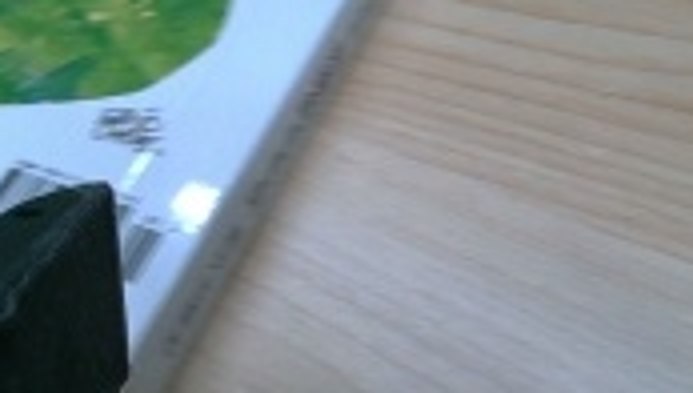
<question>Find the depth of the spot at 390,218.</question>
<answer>153 mm</answer>
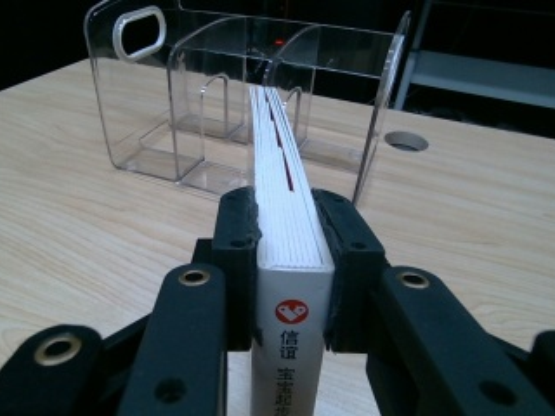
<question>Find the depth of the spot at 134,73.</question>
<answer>361 mm</answer>
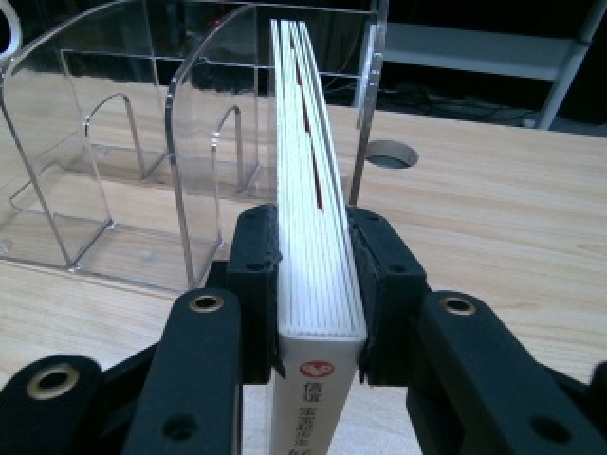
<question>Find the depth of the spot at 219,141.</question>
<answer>256 mm</answer>
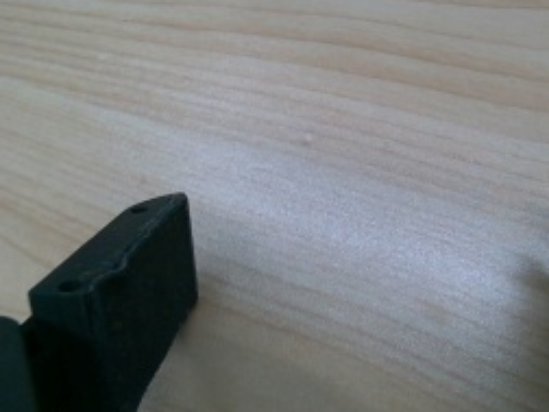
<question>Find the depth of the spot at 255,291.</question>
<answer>103 mm</answer>
